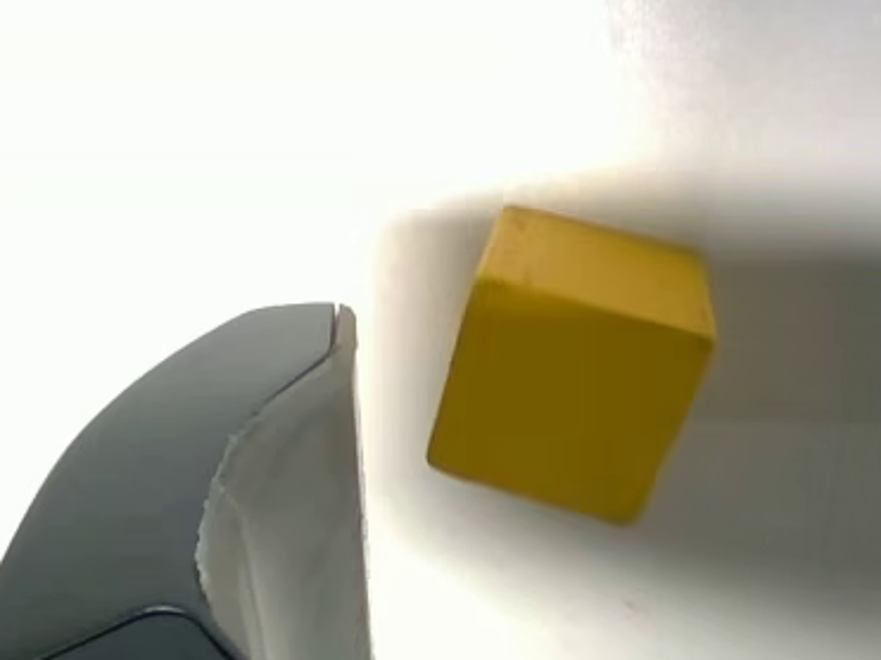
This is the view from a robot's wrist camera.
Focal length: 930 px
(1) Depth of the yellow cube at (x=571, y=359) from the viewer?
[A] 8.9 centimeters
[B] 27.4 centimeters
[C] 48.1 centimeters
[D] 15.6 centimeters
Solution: D
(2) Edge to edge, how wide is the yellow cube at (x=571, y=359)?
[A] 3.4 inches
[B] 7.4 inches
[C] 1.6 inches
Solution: C
